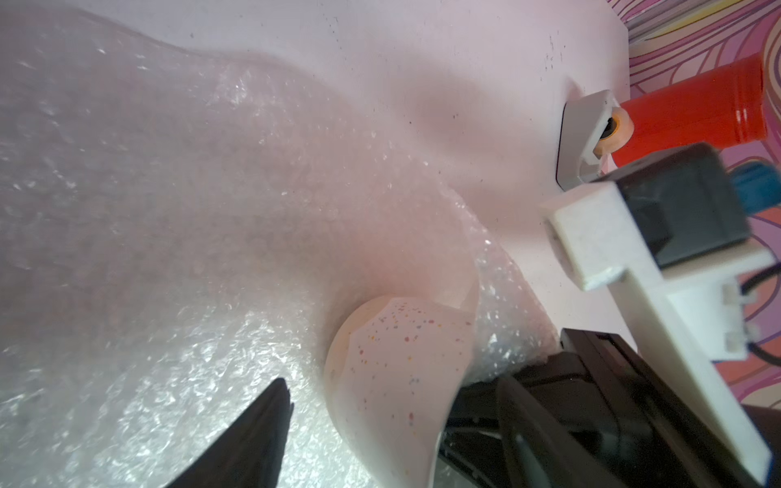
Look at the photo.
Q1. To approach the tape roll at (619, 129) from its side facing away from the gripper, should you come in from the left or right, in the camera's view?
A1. Right

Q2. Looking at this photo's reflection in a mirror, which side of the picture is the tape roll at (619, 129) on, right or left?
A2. Left

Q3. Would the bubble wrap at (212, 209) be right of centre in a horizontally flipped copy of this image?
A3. Yes

